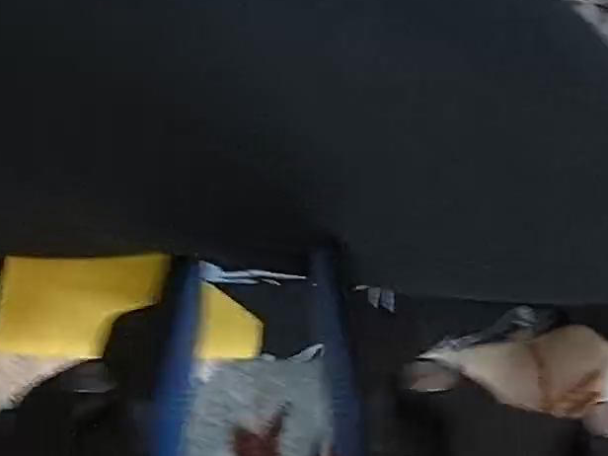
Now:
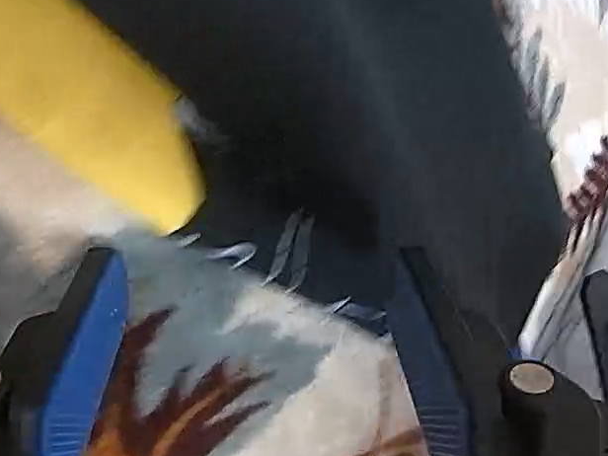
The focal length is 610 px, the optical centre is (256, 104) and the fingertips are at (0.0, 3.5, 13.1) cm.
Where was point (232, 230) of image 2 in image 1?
[305, 341]
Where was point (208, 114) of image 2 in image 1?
[232, 265]
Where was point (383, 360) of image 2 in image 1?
[529, 346]
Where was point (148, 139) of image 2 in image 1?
[189, 315]
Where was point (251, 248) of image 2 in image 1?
[328, 341]
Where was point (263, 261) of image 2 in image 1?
[348, 348]
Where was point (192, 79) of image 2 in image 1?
[201, 244]
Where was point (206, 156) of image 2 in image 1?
[247, 294]
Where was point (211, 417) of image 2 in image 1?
out of view
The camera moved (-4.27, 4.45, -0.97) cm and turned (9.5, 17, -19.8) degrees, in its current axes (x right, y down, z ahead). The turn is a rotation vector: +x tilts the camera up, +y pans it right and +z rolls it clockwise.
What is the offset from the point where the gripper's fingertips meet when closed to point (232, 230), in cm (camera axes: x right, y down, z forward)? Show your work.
Match in image 1: (305, 341)
Lens distortion: large, but it mostly cancels out here
Corrected for the turn = (305, 341) rotated by (-9.5, -17, 19.8) degrees = (7, 448)
Disparity in x = 7 - 232 = -225 px
Pixels from centre = 7 - 256 = -249 px
Depth = (focal length * move right - pixels from centre * move ahead) / disparity = (610 * (-4.27) - (-249) * (-0.97)) / (-225) = (-2604.7 - 241.53) / (-225) = -2846.23 / (-225) = 12.6 cm
Right of the camera = (x - centre x) * depth / focal length = (232 - 256) * 12.6 / 610 = -0.5 cm
Down from the camera = (y - centre y) * depth / focal length = (230 - 104) * 12.6 / 610 = 2.6 cm
Offset = (right, down, depth) - fingertips = (-0.5, 2.6, 12.6) - (0.0, 3.5, 13.1) = (-0.5, -0.9, -0.5) cm
Between the fingers? yes
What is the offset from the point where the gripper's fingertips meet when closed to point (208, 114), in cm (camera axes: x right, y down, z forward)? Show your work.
Match in image 1: (232, 265)
Lens distortion: small
Corrected for the turn = (232, 265) rotated by (-9.5, -17, 19.8) degrees = (-43, 340)
Disparity in x = -43 - 208 = -251 px
Pixels from centre = -43 - 256 = -299 px
Depth = (focal length * move right - pixels from centre * move ahead) / disparity = (610 * (-4.27) - (-299) * (-0.97)) / (-251) = (-2604.7 - 290.03) / (-251) = -2894.73 / (-251) = 11.5 cm
Right of the camera = (x - centre x) * depth / focal length = (208 - 256) * 11.5 / 610 = -0.9 cm
Down from the camera = (y - centre y) * depth / focal length = (114 - 104) * 11.5 / 610 = 0.2 cm
Offset = (right, down, depth) - fingertips = (-0.9, 0.2, 11.5) - (0.0, 3.5, 13.1) = (-0.9, -3.3, -1.6) cm
Between the fingers? no
